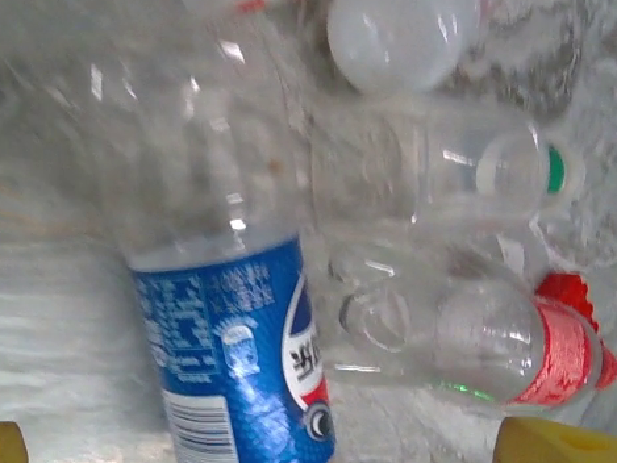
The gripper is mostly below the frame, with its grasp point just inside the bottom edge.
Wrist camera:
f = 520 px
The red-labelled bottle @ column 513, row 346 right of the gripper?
Yes
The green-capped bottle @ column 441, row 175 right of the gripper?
Yes
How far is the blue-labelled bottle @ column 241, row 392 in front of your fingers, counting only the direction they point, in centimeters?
5.0 centimeters
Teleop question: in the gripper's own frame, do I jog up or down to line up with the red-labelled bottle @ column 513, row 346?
Down
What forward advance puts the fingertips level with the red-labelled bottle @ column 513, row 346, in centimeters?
12.7 centimeters
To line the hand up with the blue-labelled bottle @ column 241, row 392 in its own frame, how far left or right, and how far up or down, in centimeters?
0.4 centimeters to the left / 3.0 centimeters down
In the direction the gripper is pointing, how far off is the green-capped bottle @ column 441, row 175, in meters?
0.148 meters
